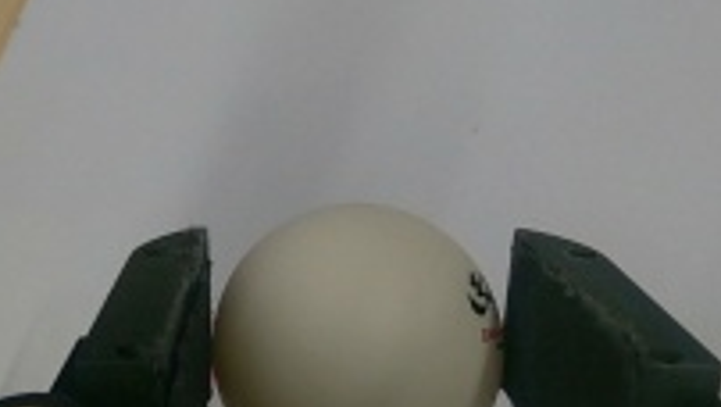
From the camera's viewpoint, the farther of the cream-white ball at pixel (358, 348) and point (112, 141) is point (112, 141).
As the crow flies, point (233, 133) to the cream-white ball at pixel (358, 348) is 283 mm.
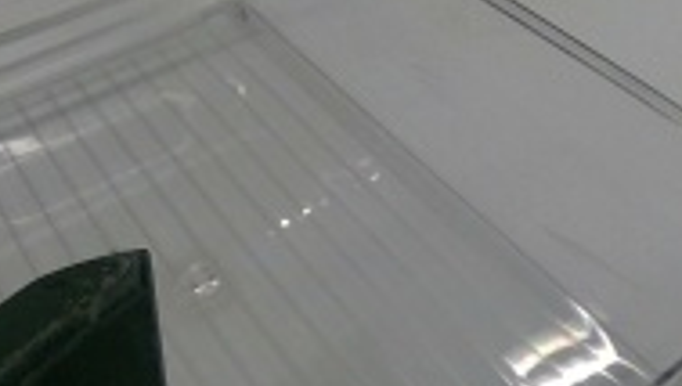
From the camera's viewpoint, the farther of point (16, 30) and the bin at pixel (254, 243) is point (16, 30).
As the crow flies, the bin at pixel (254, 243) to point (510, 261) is 78 mm.
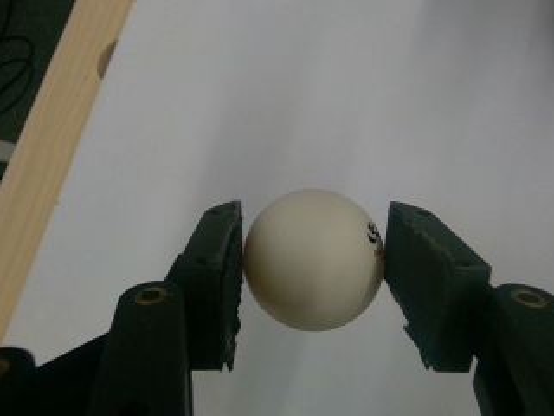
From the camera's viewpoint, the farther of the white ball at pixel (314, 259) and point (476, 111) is point (476, 111).
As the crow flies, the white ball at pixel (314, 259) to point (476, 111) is 227 mm.
